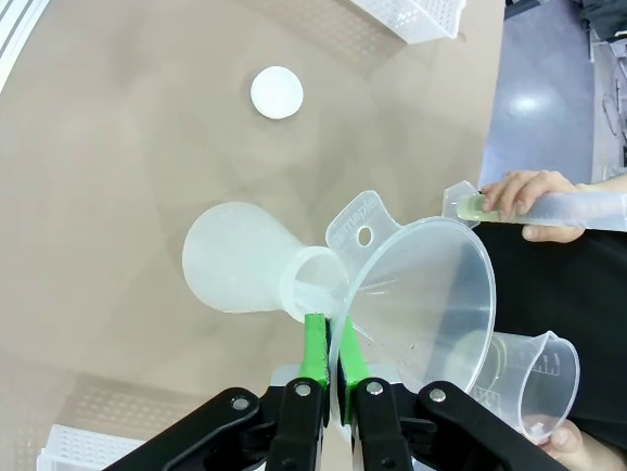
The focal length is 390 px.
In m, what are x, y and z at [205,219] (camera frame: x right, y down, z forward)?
(-0.100, -0.015, 0.356)

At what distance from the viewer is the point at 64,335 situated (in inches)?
11.72

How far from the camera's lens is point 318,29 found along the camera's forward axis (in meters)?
0.41

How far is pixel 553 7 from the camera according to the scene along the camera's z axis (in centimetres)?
232.8

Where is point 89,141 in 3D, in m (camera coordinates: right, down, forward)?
(-0.197, -0.083, 0.302)

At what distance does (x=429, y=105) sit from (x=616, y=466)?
557 mm

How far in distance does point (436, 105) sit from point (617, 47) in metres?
4.68

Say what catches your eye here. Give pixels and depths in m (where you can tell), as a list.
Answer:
- solution (470, 205): 0.435 m
- clear beaker (520, 372)

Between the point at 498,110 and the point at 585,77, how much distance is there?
5.460ft

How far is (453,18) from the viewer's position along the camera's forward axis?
41.9cm

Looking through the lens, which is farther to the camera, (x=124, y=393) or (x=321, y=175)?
(x=321, y=175)

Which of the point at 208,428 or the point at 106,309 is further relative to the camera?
the point at 106,309

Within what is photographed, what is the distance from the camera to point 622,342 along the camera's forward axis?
0.35 meters

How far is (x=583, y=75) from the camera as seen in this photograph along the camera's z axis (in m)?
2.60

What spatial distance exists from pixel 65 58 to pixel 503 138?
2108 mm

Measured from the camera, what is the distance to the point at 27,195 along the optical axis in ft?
0.91

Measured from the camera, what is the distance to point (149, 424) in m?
0.34

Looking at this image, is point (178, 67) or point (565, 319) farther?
point (565, 319)
